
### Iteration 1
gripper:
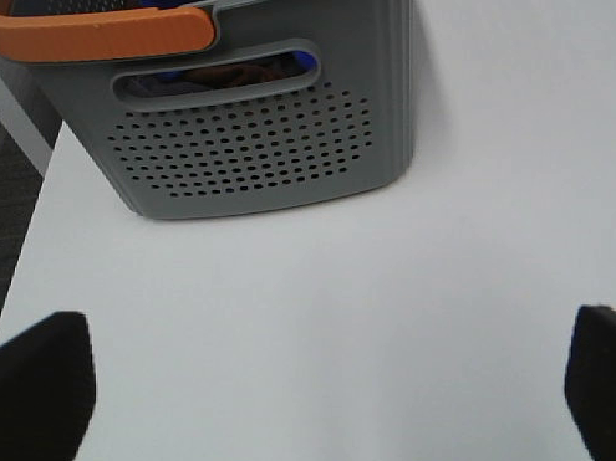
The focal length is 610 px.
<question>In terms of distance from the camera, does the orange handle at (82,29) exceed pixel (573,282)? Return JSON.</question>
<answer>{"answer": false}</answer>

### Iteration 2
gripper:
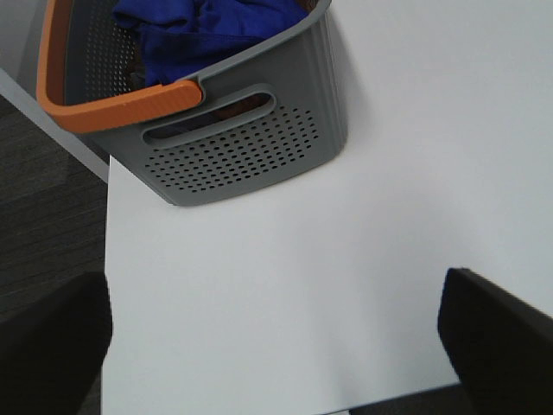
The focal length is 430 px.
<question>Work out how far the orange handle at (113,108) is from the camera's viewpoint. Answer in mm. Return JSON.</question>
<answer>{"answer_mm": 330}</answer>
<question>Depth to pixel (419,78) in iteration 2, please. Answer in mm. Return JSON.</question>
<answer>{"answer_mm": 502}</answer>
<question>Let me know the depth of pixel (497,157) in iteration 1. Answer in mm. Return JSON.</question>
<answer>{"answer_mm": 464}</answer>
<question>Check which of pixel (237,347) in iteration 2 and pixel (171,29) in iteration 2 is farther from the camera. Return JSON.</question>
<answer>{"answer": "pixel (171,29) in iteration 2"}</answer>
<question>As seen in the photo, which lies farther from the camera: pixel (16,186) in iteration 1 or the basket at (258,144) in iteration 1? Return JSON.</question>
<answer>{"answer": "pixel (16,186) in iteration 1"}</answer>
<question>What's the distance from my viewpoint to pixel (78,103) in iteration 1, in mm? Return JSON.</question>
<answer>{"answer_mm": 374}</answer>
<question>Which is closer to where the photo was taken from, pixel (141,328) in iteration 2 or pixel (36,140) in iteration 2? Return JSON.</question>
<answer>{"answer": "pixel (141,328) in iteration 2"}</answer>
